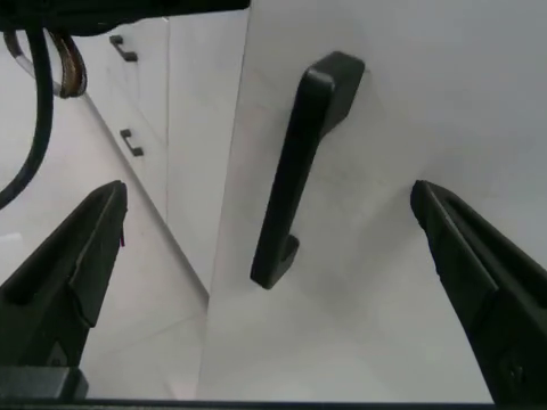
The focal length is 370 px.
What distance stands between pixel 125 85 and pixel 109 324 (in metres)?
0.488

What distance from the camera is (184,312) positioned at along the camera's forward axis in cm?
77.6

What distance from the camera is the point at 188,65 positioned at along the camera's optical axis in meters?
0.485

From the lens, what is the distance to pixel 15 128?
1.113 meters

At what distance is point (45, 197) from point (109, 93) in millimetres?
333

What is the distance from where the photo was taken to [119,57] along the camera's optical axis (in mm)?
734

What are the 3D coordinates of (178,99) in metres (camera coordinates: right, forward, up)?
(-0.141, 0.539, 0.155)

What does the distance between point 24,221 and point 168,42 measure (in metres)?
0.638

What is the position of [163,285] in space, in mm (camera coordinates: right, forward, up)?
(-246, 815, -180)

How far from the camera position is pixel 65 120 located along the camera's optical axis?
47.22 inches

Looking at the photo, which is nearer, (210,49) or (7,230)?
(210,49)

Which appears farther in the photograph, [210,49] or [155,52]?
[155,52]

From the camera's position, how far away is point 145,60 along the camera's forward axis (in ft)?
2.031

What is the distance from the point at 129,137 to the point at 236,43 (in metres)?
0.509

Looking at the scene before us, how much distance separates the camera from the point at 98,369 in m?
0.660

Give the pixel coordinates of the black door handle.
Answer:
(300, 171)

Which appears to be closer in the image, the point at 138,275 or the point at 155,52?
the point at 155,52

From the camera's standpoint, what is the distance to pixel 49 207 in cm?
91.2
